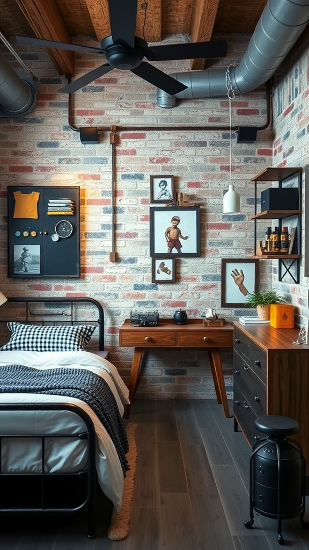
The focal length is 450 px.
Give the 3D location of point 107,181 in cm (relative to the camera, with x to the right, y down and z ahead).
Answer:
(-44, -85, 412)

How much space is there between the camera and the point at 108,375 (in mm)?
3150

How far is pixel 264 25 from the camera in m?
2.85

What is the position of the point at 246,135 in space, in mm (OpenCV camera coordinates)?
(818, -1238, 3996)

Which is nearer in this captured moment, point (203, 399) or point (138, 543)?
point (138, 543)

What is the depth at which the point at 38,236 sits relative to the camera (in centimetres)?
410

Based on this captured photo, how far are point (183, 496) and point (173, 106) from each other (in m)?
3.20

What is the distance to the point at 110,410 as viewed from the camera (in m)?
2.67

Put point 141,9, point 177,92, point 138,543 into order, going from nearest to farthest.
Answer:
point 138,543
point 177,92
point 141,9

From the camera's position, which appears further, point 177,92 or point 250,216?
point 250,216

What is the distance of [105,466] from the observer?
2.13m

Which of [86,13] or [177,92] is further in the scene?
[86,13]

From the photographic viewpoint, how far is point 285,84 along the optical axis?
145 inches

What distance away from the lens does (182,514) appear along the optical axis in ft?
7.53

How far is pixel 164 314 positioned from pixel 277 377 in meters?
1.82

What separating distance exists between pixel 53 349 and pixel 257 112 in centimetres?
277

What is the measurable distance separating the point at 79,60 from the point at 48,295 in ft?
7.08

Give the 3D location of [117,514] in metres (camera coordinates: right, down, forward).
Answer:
(-0.19, 1.22, 2.29)

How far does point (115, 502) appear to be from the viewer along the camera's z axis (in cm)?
218

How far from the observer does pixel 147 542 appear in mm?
2066

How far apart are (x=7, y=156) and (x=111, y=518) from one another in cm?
317

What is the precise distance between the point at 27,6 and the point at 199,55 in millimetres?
1359

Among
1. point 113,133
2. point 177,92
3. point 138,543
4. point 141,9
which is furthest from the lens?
point 113,133
